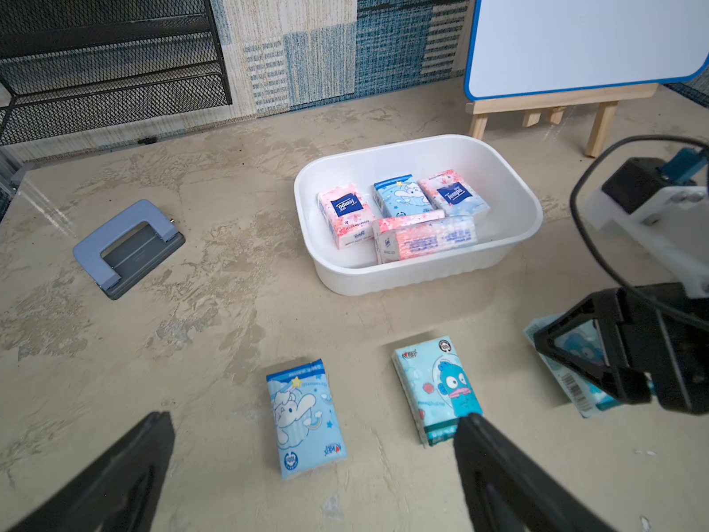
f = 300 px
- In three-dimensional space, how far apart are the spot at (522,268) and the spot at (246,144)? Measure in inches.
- 16.7 inches
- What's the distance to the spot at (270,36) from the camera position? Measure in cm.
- 45.9 centimeters
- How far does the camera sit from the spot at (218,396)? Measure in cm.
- 26.4 centimeters
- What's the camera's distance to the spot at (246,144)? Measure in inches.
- 18.4 inches
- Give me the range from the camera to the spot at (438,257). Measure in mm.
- 278 millimeters
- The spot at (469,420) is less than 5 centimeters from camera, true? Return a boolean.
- false
